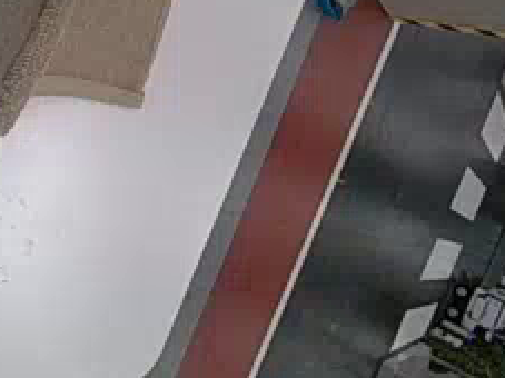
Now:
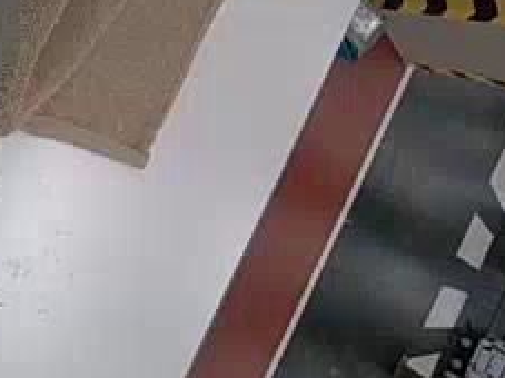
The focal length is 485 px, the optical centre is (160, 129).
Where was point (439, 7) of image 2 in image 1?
out of view
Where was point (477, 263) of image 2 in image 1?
[470, 215]
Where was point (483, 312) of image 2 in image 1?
[478, 261]
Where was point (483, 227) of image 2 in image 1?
[476, 180]
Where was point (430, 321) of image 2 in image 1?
[426, 273]
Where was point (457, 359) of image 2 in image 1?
[453, 308]
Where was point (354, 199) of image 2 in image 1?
[346, 159]
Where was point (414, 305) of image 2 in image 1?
[410, 259]
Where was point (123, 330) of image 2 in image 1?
[94, 297]
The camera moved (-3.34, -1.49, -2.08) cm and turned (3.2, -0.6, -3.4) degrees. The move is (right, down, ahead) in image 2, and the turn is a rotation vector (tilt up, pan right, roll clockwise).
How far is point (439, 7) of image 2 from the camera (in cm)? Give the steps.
Match in image 1: out of view, so can't triangulate
Estimated depth ~ 208.4 cm
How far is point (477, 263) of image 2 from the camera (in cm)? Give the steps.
Match in image 1: (470, 215)
Lens distortion: small
With the camera's turn undone = (470, 215) rotated by (-3.2, 0.6, 3.4) degrees = (475, 263)
Shift in x = 475 - 477 = -2 px, too small to triangulate
Estimated depth ~ 667.4 cm
